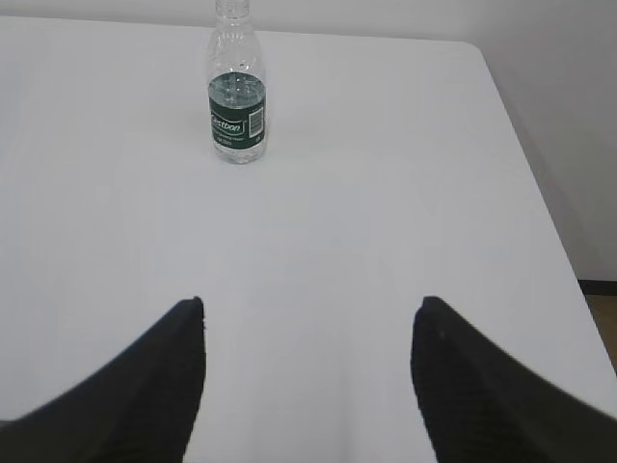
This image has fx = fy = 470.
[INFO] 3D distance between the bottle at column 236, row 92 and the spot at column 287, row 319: 214 mm
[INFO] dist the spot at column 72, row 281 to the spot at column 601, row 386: 446 mm
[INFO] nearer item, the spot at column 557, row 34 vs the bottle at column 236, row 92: the bottle at column 236, row 92
